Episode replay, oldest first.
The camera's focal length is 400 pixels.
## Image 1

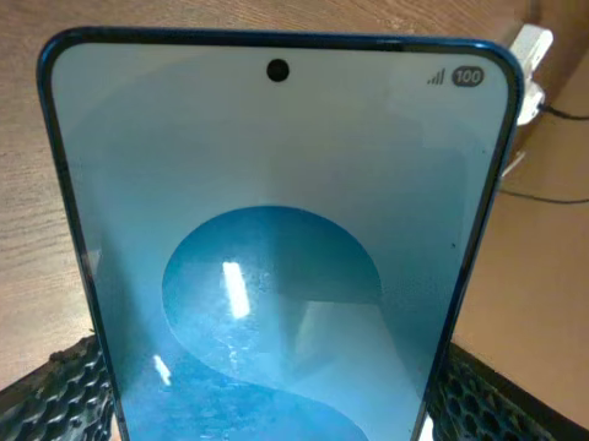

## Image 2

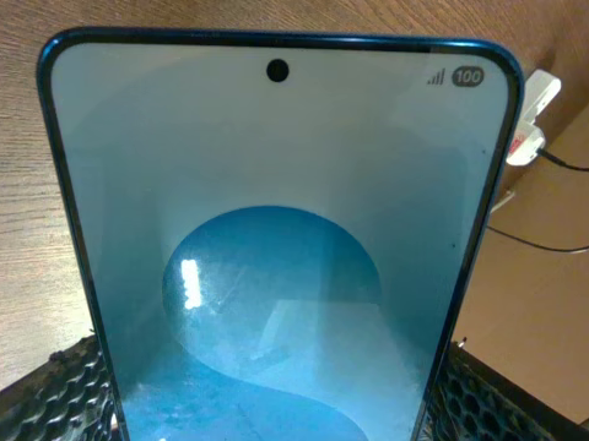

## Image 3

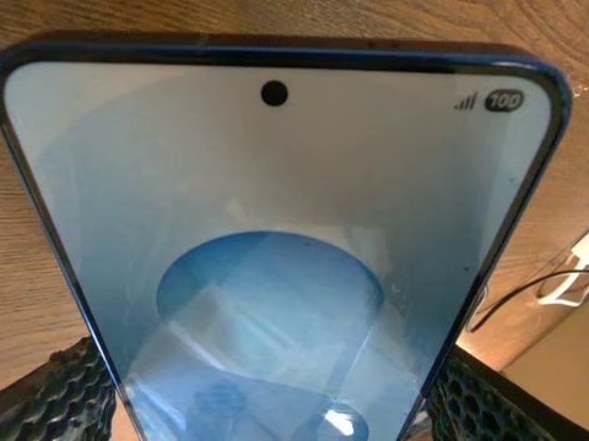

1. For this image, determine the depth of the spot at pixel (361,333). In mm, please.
79 mm.
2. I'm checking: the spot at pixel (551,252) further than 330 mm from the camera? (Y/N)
Y.
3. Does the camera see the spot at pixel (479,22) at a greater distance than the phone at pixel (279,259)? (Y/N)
Y.
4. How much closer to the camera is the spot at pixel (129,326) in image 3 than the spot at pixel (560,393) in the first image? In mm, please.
698 mm.
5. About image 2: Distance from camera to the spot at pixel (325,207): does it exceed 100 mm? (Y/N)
N.
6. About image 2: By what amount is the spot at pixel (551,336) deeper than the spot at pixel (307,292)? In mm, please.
689 mm.
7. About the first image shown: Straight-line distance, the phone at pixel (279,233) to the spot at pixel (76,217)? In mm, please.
34 mm.
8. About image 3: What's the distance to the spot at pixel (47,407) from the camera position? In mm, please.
69 mm.
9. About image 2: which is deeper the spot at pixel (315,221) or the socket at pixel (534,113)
The socket at pixel (534,113).
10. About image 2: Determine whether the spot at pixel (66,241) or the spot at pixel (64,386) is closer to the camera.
The spot at pixel (64,386).
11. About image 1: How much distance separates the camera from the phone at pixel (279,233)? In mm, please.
68 mm.
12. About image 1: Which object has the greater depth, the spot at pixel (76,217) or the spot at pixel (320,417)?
The spot at pixel (320,417).
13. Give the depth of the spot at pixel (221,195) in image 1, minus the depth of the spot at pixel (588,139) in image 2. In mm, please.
-720 mm.
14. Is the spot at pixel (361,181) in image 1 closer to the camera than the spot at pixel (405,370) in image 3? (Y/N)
Y.
